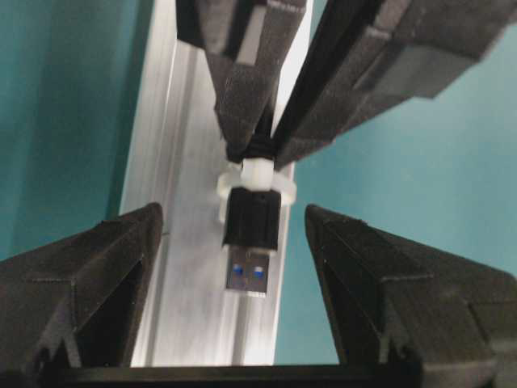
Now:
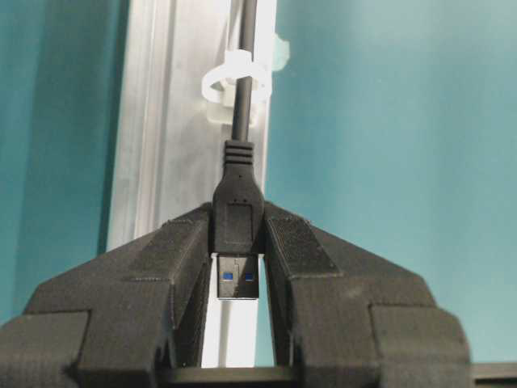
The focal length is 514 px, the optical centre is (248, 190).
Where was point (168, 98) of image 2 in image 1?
[172, 191]
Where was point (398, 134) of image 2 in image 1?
[423, 235]
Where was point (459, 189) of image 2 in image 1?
hidden
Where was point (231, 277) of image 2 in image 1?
moved
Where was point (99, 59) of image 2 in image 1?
[97, 135]
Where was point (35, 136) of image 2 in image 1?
[17, 219]
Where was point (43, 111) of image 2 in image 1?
[28, 191]
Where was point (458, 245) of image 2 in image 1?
hidden
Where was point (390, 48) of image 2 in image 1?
[418, 138]
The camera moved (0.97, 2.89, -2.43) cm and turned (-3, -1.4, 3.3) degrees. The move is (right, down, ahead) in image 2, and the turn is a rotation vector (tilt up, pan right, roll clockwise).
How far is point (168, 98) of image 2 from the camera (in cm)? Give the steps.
In image 1: (172, 191)
Lens distortion: small
Without the rotation = (172, 191) rotated by (3, 1.4, -3.3) degrees = (184, 168)
Disparity in y = 168 − 98 = 70 px
Pixels from centre = 168 − 190 = -22 px
Depth = (focal length × move down − pixels from centre × move ahead) ÷ disparity = (514 × 2.89 − (-22) × (-2.43)) ÷ 70 = (1485.46 − 53.46) ÷ 70 = 1432 ÷ 70 = 20.5 cm
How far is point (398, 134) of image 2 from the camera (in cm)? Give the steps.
In image 1: (423, 235)
Lens distortion: small
Without the rotation = (423, 235) rotated by (3, 1.4, -3.3) degrees = (438, 198)
Disparity in y = 198 − 134 = 64 px
Pixels from centre = 198 − 190 = 8 px
Depth = (focal length × move down − pixels from centre × move ahead) ÷ disparity = (514 × 2.89 − 8 × (-2.43)) ÷ 64 = (1485.46 − (-19.44)) ÷ 64 = 1504.9 ÷ 64 = 23.5 cm
